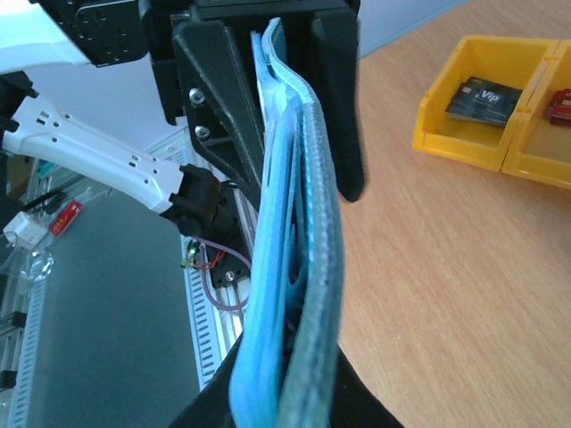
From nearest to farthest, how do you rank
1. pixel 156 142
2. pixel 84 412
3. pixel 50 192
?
pixel 84 412, pixel 156 142, pixel 50 192

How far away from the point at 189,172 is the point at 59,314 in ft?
1.418

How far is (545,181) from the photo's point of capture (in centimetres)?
42.1

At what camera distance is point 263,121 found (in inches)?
4.85

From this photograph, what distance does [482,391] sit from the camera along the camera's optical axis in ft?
1.214

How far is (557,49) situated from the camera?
43.8 centimetres

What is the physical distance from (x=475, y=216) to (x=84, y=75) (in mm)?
700

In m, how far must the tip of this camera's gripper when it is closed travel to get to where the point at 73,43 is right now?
0.259

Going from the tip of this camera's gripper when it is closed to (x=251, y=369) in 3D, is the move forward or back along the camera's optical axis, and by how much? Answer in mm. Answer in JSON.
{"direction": "back", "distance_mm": 33}

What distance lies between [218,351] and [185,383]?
0.066m

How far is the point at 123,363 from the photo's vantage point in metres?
0.561

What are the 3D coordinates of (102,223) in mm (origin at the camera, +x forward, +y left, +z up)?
(752, 390, -26)

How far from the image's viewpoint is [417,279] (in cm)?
45.1

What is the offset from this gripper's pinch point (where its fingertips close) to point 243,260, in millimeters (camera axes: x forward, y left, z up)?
(456, 63, -44)

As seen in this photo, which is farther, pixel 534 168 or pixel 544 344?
pixel 534 168

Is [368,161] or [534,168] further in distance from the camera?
[368,161]

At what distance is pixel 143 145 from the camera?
802 mm

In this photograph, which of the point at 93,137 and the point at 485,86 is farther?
the point at 485,86

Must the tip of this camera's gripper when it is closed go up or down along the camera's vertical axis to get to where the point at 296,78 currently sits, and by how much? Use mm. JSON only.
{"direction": "up", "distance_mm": 77}

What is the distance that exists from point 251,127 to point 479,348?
39.6cm

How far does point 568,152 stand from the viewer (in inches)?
17.64

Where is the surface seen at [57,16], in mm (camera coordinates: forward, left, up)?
(228, 148, 128)

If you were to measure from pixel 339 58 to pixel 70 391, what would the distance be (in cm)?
67.9

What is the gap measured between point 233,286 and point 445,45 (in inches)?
21.88

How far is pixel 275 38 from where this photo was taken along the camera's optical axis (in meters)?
0.137

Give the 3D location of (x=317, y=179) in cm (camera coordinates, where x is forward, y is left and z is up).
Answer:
(8.2, -0.8, 0.7)

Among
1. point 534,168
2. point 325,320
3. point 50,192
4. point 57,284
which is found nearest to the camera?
point 325,320
